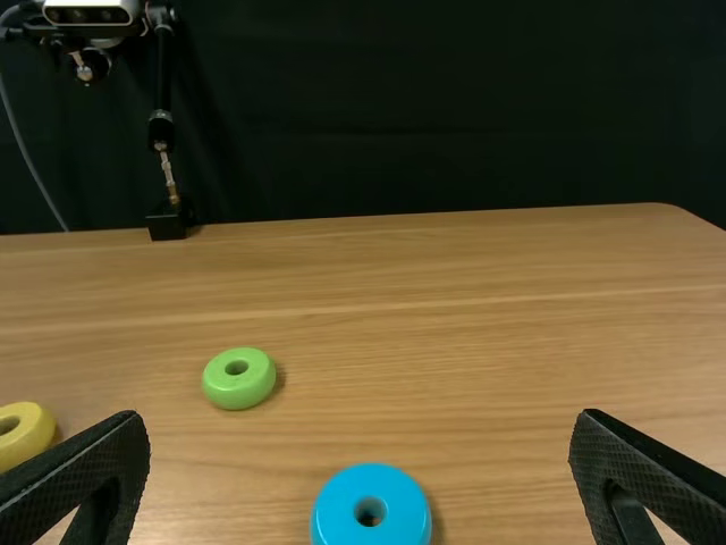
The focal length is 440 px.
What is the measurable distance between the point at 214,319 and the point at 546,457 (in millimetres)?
299

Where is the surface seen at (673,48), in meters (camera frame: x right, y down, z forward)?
(0.448, -0.320, 0.615)

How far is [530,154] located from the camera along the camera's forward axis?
0.69 metres

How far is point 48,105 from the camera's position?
25.37 inches

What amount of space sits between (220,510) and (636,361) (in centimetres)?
31.9

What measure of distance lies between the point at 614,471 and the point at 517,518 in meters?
0.19

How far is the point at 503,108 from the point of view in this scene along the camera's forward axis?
0.66 m

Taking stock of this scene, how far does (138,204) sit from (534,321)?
2.066 ft

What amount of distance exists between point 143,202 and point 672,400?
731 mm

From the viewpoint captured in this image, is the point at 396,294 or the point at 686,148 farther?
the point at 686,148

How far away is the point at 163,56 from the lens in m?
0.60

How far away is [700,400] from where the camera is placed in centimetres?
30.5

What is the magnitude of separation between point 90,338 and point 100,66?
311mm

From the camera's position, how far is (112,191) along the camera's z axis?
2.326 feet

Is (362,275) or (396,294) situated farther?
(362,275)

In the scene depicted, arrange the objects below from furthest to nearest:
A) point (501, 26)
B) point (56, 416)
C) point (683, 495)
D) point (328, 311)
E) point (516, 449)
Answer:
point (501, 26) > point (328, 311) > point (56, 416) > point (516, 449) > point (683, 495)

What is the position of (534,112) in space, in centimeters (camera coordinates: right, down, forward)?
(27.0, -24.4, 65.9)

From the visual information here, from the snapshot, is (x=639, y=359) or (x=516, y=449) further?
(x=639, y=359)

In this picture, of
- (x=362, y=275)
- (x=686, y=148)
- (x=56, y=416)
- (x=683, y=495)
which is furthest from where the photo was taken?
(x=686, y=148)

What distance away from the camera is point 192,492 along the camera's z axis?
260 mm

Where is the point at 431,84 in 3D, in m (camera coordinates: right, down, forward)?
(0.111, -0.279, 0.644)

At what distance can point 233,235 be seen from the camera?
587 mm

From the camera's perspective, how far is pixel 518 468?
26.4 centimetres
